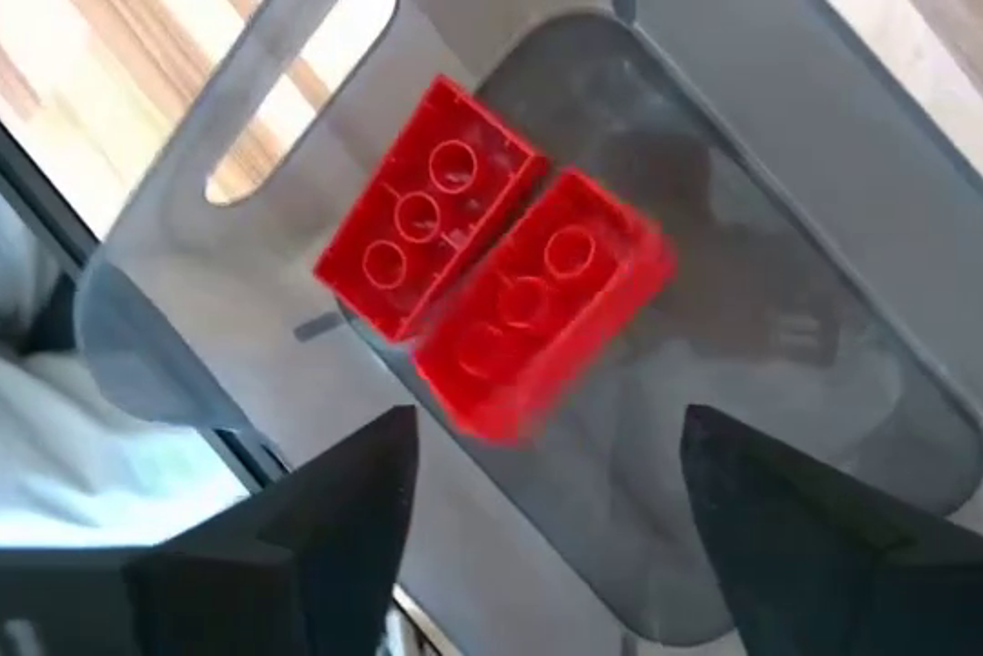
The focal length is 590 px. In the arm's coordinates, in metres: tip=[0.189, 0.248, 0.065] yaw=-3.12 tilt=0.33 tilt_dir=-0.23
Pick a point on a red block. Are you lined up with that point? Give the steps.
Red block: pixel (457, 172)
Spot straight below the gripper: (607, 328)
Gap right in the image ≈ -0.031 m
Gap up in the image ≈ 0.047 m
Image right, in the arm's axes = (cos(yaw), sin(yaw)) = (cos(-3.12), sin(-3.12)) = (-1.000, -0.022)
Image up, in the arm's axes = (-sin(yaw), cos(yaw)) = (0.022, -1.000)
Move = gap right · image right + gap up · image up = -0.031 · (-1.000, -0.022) + 0.047 · (0.022, -1.000) = (0.032, -0.046) m
Goal = tip + move = (0.189, 0.248) + (0.032, -0.046) = (0.221, 0.202) m
Length of the move = √(0.032² + (-0.046)²) = 0.056 m
Lined up (within 0.02 m)? 0.056 ≥ 0.02, so no
